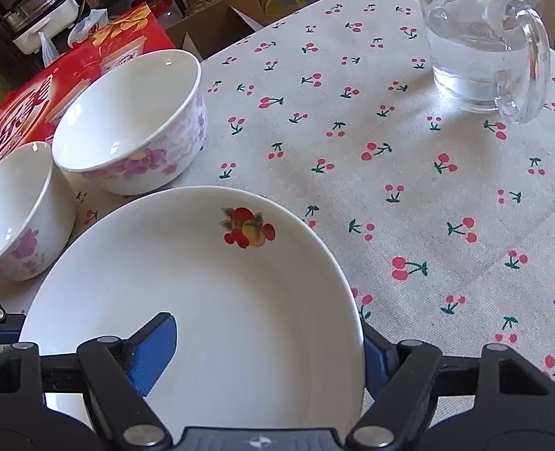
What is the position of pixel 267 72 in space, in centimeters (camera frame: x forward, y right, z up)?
(28.1, -0.7, 11.6)

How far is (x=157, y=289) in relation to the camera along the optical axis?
0.172 m

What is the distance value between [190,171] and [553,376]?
0.236 m

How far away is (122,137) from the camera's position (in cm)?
27.1

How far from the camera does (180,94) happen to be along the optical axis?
0.241 metres

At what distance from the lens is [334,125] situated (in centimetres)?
23.4

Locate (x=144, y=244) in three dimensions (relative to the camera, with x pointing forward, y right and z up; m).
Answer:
(0.174, -0.062, -0.009)

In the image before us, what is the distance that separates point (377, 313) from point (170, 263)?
97mm

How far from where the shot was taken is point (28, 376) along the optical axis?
6.6 cm

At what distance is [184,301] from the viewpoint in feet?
0.549

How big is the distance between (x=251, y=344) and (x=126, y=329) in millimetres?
62

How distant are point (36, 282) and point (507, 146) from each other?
0.322 meters

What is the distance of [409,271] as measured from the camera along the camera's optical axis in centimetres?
17.4

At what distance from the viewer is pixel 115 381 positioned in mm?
70

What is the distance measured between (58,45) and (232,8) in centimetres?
58.4

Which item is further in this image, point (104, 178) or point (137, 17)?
point (137, 17)

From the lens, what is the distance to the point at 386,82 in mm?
242

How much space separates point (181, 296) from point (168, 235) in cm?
2.8

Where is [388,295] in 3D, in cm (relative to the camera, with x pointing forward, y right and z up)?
(17.1, 5.1, -3.2)

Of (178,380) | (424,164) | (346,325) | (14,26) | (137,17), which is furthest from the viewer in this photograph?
(14,26)

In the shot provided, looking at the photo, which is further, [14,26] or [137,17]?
[14,26]

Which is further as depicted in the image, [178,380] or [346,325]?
[178,380]

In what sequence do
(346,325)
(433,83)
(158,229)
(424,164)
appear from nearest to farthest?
(346,325) < (158,229) < (424,164) < (433,83)
